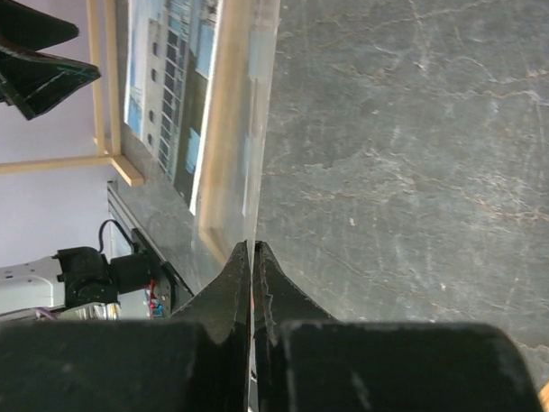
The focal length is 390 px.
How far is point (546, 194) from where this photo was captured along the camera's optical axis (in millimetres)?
174

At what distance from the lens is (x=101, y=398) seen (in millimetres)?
29

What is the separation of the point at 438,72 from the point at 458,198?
66 millimetres

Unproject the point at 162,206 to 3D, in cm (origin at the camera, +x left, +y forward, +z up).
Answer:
(17.2, 59.1, 0.0)

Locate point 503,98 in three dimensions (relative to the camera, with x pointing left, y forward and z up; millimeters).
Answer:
(-105, 182, 49)

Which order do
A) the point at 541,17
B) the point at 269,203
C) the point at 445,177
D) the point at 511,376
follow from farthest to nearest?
the point at 269,203 → the point at 445,177 → the point at 541,17 → the point at 511,376

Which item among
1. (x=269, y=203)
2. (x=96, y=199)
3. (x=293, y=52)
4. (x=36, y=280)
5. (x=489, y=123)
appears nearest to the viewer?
(x=489, y=123)

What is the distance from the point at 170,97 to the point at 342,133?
302mm

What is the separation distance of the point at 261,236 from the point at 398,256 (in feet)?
0.503

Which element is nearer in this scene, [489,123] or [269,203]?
[489,123]

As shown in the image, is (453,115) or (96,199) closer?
(453,115)

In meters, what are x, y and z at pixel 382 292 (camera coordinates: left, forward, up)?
(-0.070, 0.258, -0.057)

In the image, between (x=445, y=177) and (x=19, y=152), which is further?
(x=19, y=152)

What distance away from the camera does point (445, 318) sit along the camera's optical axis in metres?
0.223

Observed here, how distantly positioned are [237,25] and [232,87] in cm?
5.4

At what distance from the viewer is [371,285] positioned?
0.264 metres

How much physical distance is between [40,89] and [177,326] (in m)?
0.418

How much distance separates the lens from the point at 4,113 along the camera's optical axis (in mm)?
712

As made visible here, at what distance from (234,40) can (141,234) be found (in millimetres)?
457

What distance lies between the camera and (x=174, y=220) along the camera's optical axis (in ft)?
1.824

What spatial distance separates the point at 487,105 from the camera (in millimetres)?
188

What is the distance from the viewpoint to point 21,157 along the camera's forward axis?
756 millimetres

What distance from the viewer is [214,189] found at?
42.0 centimetres
